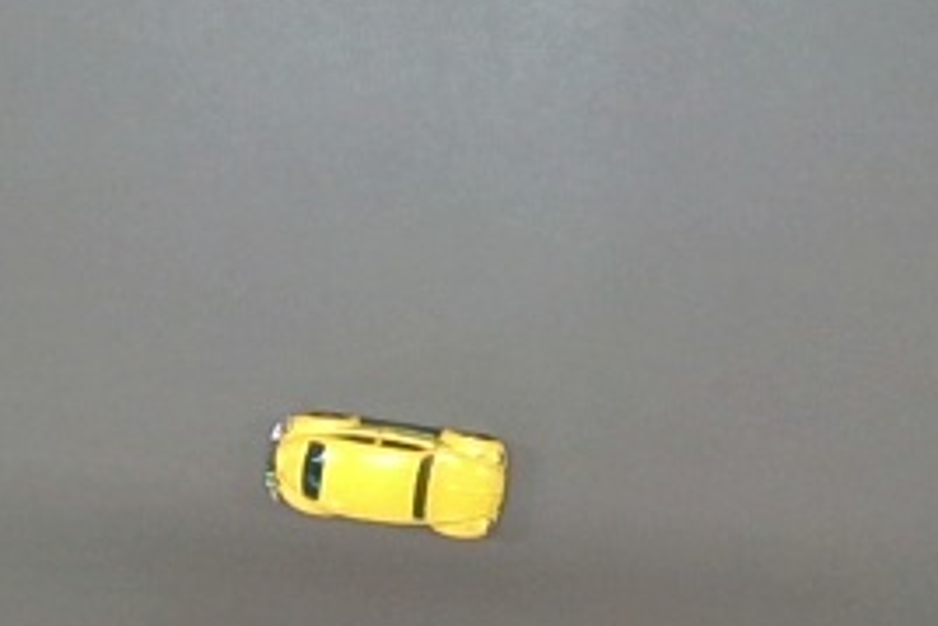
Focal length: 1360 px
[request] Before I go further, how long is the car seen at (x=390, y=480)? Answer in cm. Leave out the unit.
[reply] 10.7
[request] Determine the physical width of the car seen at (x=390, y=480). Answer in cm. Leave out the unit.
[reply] 4.4
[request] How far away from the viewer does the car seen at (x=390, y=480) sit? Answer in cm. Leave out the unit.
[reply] 60.6
